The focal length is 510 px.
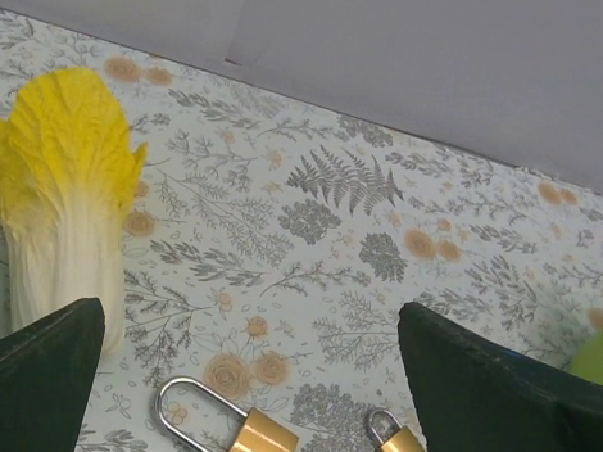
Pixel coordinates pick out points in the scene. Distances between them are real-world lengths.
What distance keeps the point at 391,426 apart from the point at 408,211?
263mm

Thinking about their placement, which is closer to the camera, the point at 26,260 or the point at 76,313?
the point at 76,313

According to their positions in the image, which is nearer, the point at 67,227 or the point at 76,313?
the point at 76,313

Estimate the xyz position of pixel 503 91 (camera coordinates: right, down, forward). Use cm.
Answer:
(26.0, -17.2, 68.3)

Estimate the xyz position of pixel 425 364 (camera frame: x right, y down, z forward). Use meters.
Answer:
(0.031, 0.035, 0.129)

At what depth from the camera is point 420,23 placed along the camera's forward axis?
59.8cm

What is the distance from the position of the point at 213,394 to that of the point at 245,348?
5.3 cm

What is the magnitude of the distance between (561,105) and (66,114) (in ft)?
2.070

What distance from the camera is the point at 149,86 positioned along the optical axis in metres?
0.551

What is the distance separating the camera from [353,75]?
64.8 cm

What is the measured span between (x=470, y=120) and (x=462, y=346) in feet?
2.168

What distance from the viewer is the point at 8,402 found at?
0.088 m

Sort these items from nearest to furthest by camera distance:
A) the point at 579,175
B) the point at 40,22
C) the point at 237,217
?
the point at 237,217
the point at 40,22
the point at 579,175

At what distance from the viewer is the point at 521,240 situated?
0.676m

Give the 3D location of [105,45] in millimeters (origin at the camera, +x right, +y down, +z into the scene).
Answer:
(-221, -203, 558)

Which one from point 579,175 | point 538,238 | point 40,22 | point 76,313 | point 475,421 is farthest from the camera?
point 579,175

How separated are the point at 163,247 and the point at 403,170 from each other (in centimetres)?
33.9

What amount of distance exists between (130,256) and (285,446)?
20.5 centimetres

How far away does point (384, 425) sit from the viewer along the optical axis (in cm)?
44.3

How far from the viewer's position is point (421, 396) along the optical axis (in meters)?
0.131

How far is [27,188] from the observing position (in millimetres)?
335

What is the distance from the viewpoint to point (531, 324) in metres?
0.597

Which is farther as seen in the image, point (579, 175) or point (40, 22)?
point (579, 175)
